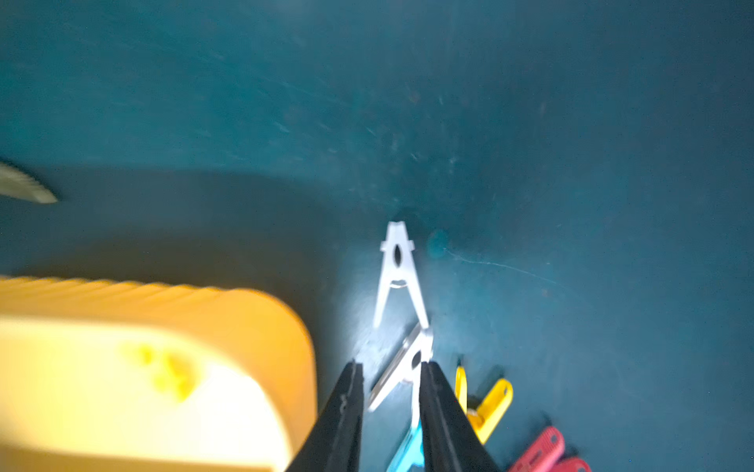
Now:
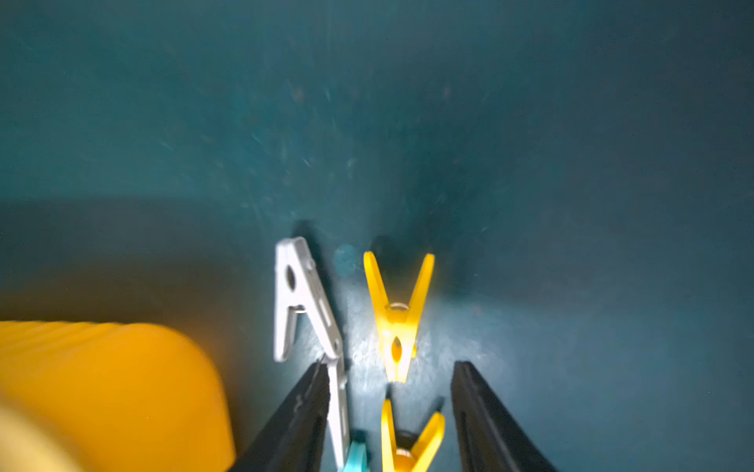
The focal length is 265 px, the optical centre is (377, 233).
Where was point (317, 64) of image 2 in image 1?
[434, 72]
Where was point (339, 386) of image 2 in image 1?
[422, 353]
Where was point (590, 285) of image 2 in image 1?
[636, 278]
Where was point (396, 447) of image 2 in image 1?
[467, 407]
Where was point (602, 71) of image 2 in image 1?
[665, 108]
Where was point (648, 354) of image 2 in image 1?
[674, 336]
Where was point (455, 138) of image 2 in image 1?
[544, 149]
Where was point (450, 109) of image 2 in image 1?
[542, 124]
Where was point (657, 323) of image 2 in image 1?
[683, 312]
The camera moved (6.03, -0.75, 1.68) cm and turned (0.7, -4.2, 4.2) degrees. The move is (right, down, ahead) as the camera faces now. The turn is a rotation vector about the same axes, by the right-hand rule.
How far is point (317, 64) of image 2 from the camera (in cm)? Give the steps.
In image 1: (434, 72)
Lens distortion: small, but non-square pixels can throw off triangulation
Estimated depth ~ 11.8 cm
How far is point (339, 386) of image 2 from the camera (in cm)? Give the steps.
In image 1: (422, 353)
Lens distortion: small, but non-square pixels can throw off triangulation
Estimated depth ~ 13.2 cm
